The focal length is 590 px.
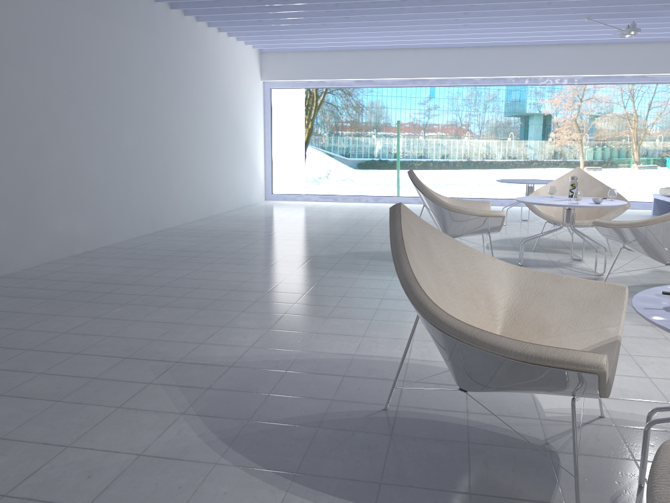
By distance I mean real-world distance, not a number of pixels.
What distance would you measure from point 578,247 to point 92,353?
455 cm

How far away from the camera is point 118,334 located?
3.01 metres

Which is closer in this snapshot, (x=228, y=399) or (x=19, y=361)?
(x=228, y=399)

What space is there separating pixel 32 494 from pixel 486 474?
50.5 inches

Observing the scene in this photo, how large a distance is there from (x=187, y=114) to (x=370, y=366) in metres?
5.48

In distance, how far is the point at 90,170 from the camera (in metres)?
5.35

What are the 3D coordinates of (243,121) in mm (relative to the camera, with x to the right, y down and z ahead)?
(-1413, -1998, 9107)

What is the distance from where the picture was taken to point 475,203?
5271 mm

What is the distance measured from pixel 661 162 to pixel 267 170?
6.94 m

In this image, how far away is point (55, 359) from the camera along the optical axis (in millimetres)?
2648

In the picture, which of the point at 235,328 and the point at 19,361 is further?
the point at 235,328

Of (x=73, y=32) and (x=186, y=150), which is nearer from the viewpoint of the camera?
(x=73, y=32)

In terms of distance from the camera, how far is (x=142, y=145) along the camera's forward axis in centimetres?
623

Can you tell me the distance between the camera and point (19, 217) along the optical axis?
4.50 m

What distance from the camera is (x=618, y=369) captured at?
257cm

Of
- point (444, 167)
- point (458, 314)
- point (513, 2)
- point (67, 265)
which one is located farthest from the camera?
point (444, 167)

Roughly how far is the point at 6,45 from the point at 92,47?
3.55 feet

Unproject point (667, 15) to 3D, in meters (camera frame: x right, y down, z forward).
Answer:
(3.90, -2.76, 6.96)

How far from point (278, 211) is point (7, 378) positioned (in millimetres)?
6370

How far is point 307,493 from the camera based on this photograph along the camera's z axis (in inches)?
64.7

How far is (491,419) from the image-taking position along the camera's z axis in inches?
82.4

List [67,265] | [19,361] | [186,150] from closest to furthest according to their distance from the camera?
[19,361], [67,265], [186,150]

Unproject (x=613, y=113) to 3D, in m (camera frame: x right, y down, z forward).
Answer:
(4.92, -2.44, 10.49)
